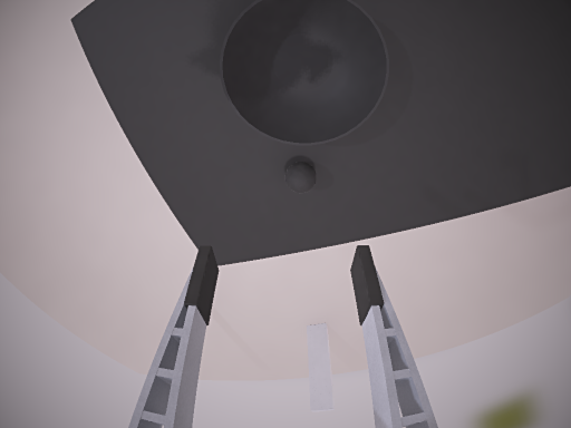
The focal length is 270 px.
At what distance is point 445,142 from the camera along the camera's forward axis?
344mm

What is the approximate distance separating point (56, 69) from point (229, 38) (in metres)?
1.43

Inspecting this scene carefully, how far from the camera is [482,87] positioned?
0.923 feet

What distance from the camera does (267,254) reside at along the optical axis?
501 mm

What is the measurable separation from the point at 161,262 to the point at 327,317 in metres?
1.55

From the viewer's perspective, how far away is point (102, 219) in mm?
1571

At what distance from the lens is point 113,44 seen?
246 mm

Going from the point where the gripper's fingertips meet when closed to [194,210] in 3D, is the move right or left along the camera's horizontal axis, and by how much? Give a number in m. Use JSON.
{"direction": "left", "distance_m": 0.149}

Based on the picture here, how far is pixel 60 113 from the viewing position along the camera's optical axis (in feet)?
3.46

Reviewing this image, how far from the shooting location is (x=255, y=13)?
0.21 metres

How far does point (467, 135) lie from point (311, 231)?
30.3cm

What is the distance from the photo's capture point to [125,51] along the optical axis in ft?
0.84

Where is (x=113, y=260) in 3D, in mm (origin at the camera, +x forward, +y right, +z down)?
(1867, -1397, 375)

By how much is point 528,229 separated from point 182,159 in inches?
102.85

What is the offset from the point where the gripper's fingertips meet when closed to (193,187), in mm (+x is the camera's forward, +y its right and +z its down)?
(274, -141, -62)

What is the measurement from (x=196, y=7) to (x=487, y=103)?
16.05 inches

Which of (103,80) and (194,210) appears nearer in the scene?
(103,80)

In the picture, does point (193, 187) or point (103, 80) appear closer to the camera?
point (103, 80)

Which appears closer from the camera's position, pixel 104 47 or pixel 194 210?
pixel 104 47

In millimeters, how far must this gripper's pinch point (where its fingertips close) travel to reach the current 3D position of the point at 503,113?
419

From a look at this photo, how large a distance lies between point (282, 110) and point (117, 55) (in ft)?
0.76

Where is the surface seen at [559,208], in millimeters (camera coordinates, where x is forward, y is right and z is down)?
(1527, 2441, -45)

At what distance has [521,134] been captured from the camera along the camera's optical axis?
1.050 feet

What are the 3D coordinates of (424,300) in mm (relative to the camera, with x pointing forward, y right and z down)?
(2285, 1340, 834)
